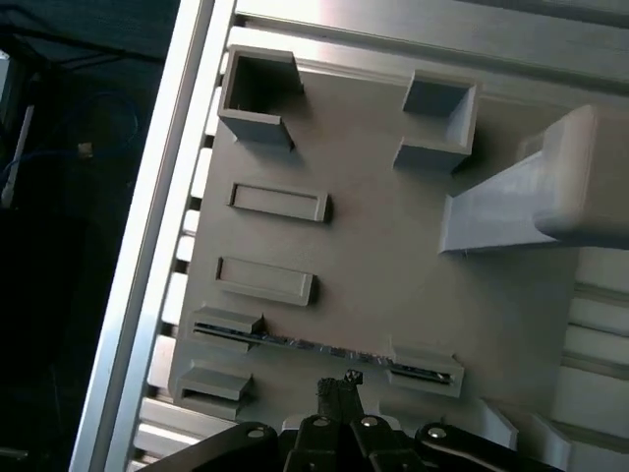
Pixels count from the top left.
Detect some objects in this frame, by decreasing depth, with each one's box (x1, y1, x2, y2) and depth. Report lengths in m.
1. light gray plastic block: [169, 72, 577, 431]; 0.223 m
2. light gray plastic block: [215, 257, 314, 306]; 0.221 m
3. light gray plastic block: [228, 182, 328, 222]; 0.221 m
4. light gray plastic block: [218, 45, 303, 148]; 0.218 m
5. light gray plastic block: [182, 307, 263, 353]; 0.207 m
6. light gray plastic block: [176, 367, 253, 420]; 0.204 m
7. light gray plastic block: [394, 71, 481, 173]; 0.203 m
8. light gray plastic block: [387, 340, 465, 397]; 0.196 m
9. light gray plastic block: [476, 399, 519, 450]; 0.195 m
10. light gray plastic block: [441, 105, 629, 252]; 0.084 m

